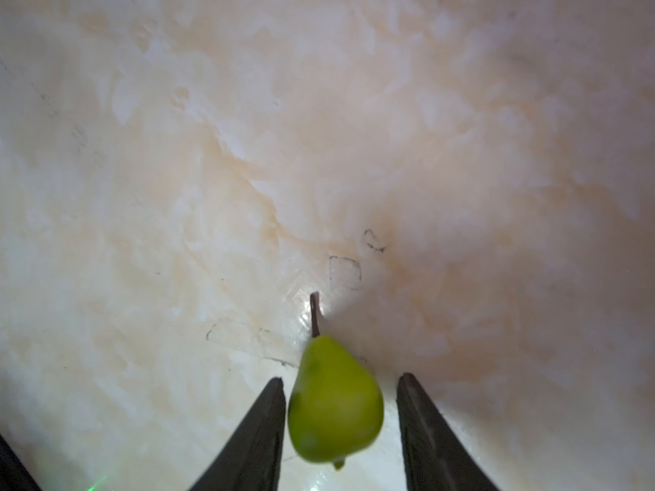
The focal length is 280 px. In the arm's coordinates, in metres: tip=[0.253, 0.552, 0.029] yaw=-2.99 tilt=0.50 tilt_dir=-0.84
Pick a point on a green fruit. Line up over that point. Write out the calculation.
Green fruit: at (336, 404)
Spot straight below the gripper: (339, 391)
Error right in the picture ~ 0.003 m
Error up in the picture ~ 0.005 m (as if seen from straight overhead; perspective puts the point's pixel below the landing spot)
Picture right, in the arm's axes = (cos(yaw), sin(yaw)) = (cos(-2.99), sin(-2.99)) = (-0.989, -0.151)
Picture up, in the arm's axes = (-sin(yaw), cos(yaw)) = (0.151, -0.989)
Move = error right * picture right + error up * picture up = 0.003 * (-0.989, -0.151) + 0.005 * (0.151, -0.989) = (-0.002, -0.005) m
Target = tip + move = (0.253, 0.552) + (-0.002, -0.005) = (0.251, 0.547) m
Distance to move = sqrt((-0.002)**2 + (-0.005)**2) = 0.005 m
Lined up before moving (within 0.02 m)? 0.005 < 0.02, so yes
